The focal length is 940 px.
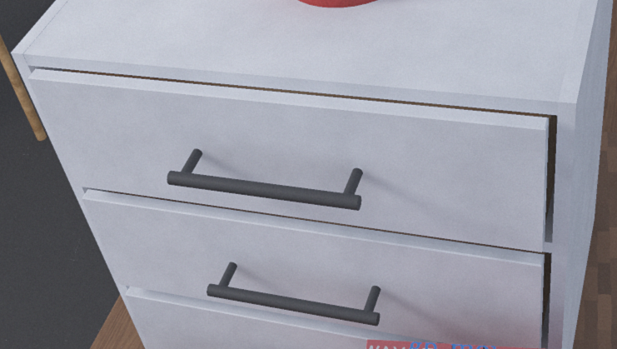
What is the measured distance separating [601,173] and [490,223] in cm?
48.5

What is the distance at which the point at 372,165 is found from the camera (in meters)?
0.67

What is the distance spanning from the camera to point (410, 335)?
0.80m

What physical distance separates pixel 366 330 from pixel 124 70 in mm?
315

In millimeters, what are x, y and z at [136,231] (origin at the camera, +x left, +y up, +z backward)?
(151, -50, -827)

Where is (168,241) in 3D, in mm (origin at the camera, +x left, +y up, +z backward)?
(122, -59, -822)

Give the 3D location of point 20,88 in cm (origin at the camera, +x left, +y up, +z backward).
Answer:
(80.5, 24.0, -263.3)

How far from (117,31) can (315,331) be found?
1.038ft

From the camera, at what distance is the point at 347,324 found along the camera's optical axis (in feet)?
2.70

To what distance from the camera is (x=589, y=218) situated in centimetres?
96.0

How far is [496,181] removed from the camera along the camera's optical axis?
645mm

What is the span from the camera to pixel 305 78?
65.2 centimetres

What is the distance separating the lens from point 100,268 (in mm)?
2353

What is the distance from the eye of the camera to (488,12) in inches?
26.58

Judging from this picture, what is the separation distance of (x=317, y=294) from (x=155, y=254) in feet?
0.50

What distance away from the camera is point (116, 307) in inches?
42.25

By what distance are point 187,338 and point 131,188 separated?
0.21 m
